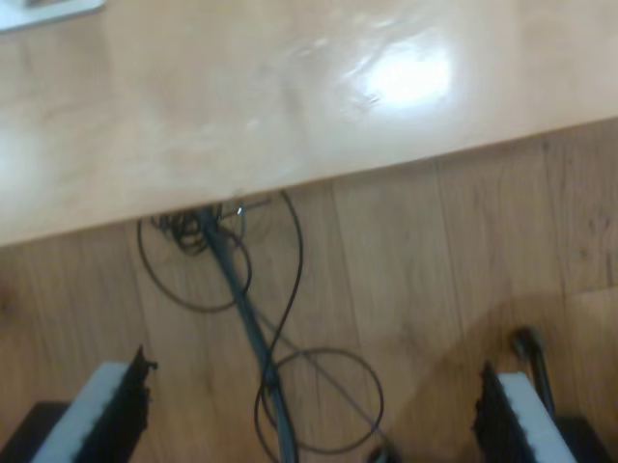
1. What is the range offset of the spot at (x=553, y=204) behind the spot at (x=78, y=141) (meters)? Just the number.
0.431
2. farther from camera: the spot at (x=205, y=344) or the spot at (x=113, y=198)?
spot at (x=205, y=344)
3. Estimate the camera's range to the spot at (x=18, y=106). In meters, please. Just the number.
0.317
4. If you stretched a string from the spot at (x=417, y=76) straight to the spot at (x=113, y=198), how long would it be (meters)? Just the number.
0.180
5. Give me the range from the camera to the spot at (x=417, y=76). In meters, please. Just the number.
0.322
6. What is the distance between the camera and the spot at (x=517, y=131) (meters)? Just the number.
0.328
